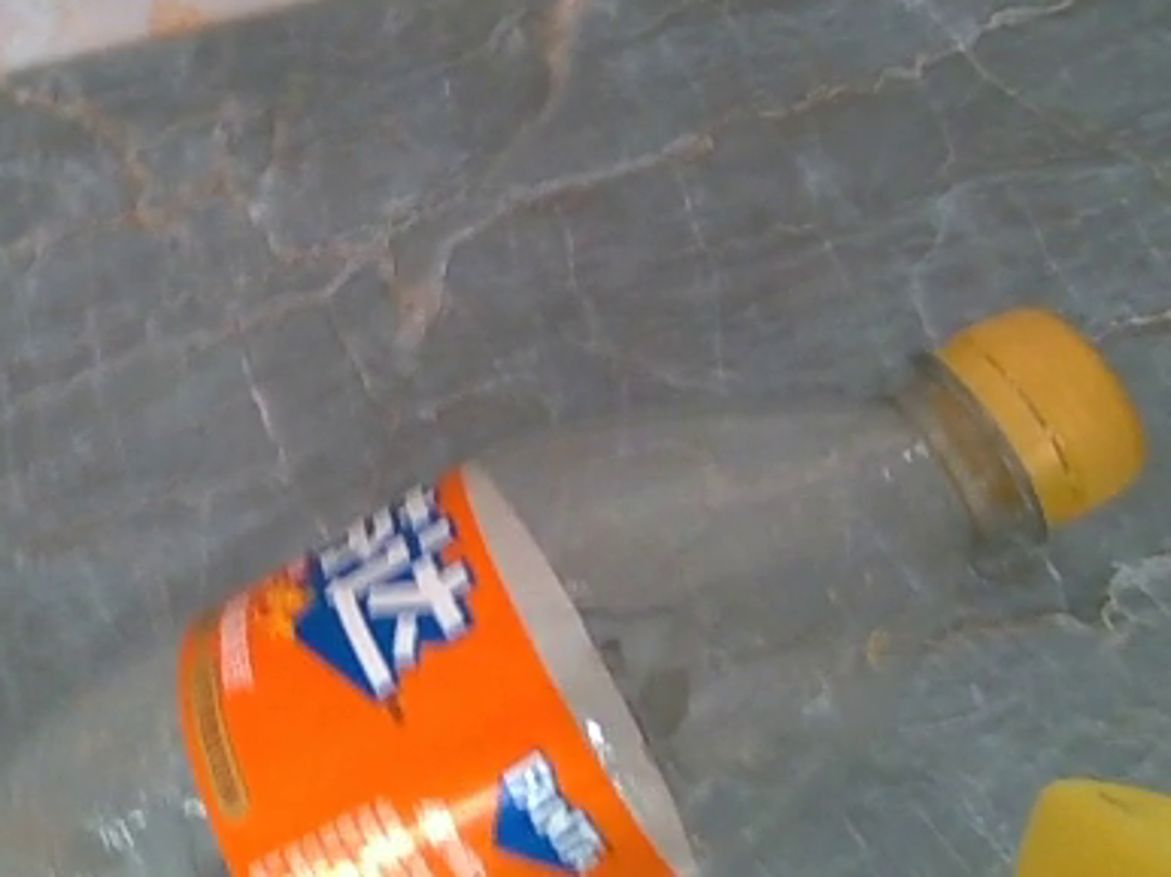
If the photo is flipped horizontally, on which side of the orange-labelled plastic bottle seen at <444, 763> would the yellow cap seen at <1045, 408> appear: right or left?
Left.

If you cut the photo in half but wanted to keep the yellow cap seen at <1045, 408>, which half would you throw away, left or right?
Left.

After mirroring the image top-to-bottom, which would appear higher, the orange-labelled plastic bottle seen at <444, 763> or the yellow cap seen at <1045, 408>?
The orange-labelled plastic bottle.

